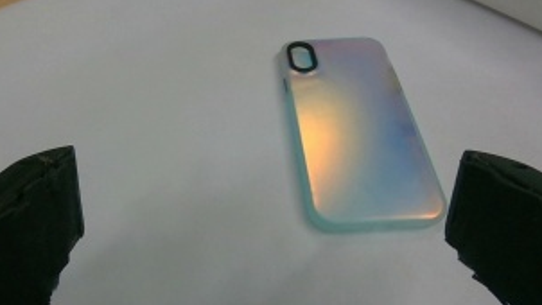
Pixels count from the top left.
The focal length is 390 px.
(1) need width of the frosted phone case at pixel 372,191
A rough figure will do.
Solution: 3 in
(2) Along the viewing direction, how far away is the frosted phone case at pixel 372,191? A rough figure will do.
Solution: 9 in
